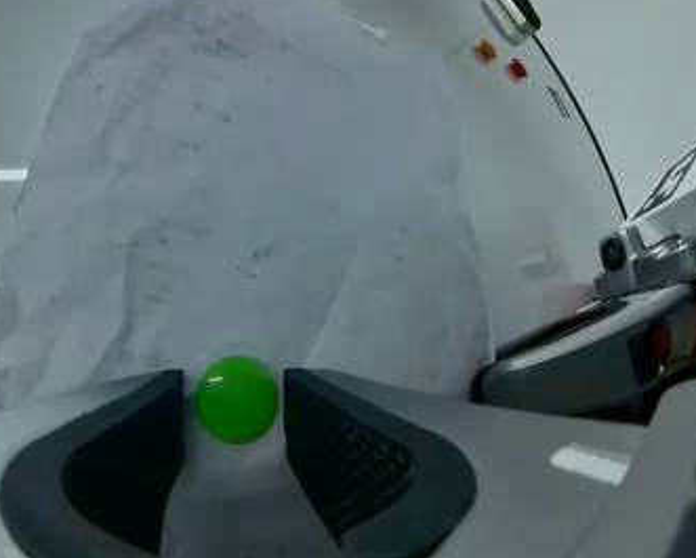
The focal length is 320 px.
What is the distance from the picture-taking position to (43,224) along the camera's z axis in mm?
71

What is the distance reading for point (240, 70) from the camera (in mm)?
113

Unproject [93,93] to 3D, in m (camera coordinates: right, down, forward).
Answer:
(-0.088, -0.066, 0.076)

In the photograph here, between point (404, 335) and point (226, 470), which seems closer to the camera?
point (226, 470)

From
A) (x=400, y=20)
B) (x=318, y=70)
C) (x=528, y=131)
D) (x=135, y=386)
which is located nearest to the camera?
(x=135, y=386)

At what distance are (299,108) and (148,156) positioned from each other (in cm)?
7.5

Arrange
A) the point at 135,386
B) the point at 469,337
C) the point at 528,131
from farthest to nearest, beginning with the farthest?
the point at 528,131
the point at 469,337
the point at 135,386

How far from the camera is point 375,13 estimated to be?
0.227 meters

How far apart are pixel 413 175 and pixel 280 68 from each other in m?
0.093

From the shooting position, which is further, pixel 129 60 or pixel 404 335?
pixel 404 335

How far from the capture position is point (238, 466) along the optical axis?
10.6cm

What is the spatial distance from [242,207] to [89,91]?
2.97 inches

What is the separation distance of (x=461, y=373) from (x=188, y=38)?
198 mm

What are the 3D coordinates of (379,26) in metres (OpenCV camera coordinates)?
(0.041, -0.207, 0.224)

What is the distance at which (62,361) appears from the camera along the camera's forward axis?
73 mm

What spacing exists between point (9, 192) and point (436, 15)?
0.423 metres

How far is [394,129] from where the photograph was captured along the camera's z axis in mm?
174

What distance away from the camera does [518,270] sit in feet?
0.790

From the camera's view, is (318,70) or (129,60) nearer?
(129,60)

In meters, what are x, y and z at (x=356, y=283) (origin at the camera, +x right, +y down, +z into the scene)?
(0.004, 0.002, 0.145)

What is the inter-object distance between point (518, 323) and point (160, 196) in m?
0.234

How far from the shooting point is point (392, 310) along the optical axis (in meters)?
0.153

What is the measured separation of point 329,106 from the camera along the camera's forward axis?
144 mm
